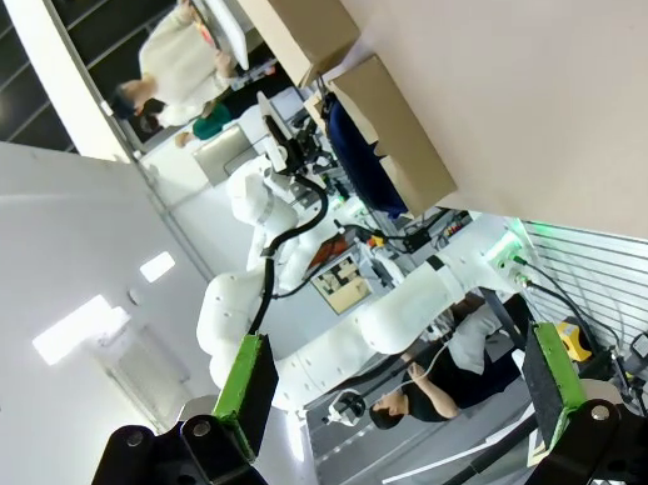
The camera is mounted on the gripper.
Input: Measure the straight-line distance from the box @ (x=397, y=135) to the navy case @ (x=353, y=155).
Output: about 7.5 cm
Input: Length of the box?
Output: about 23.7 cm
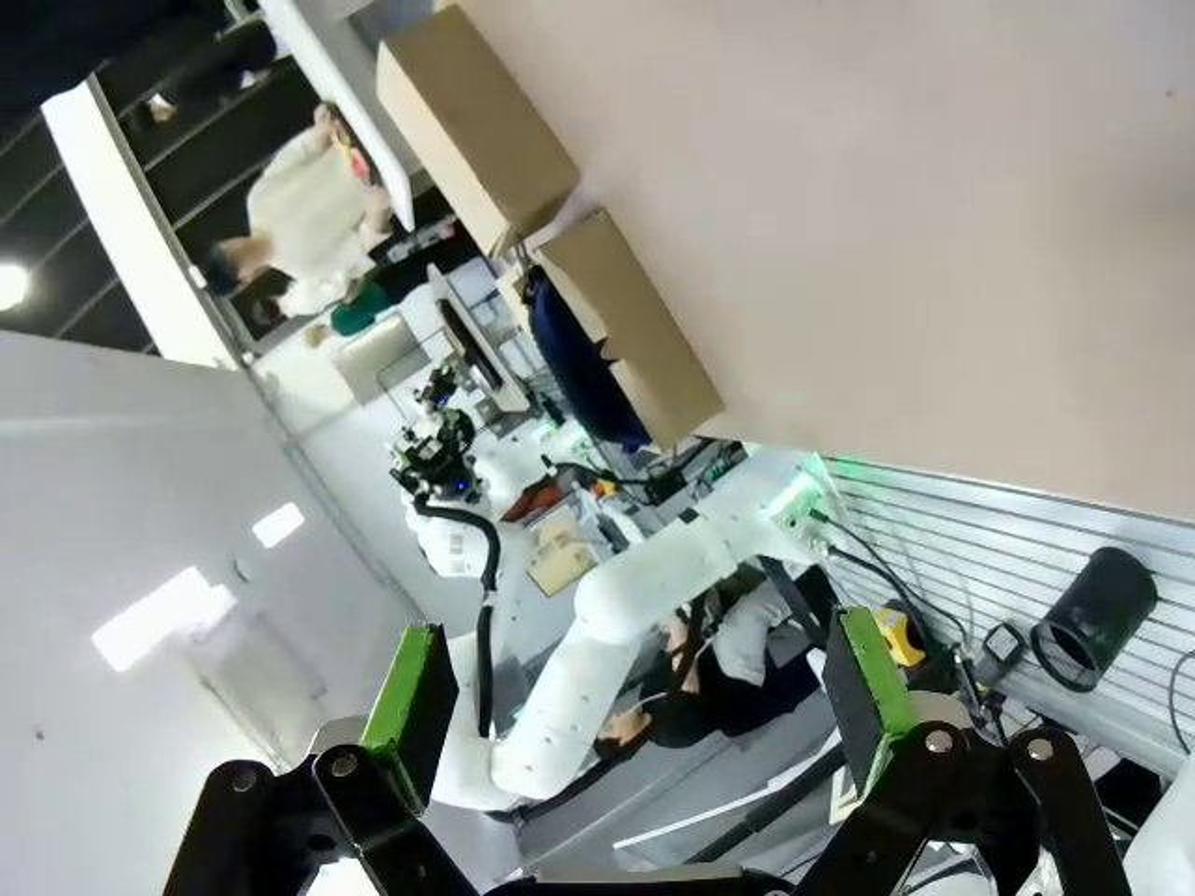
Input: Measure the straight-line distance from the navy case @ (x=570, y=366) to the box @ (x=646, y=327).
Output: about 8.8 cm
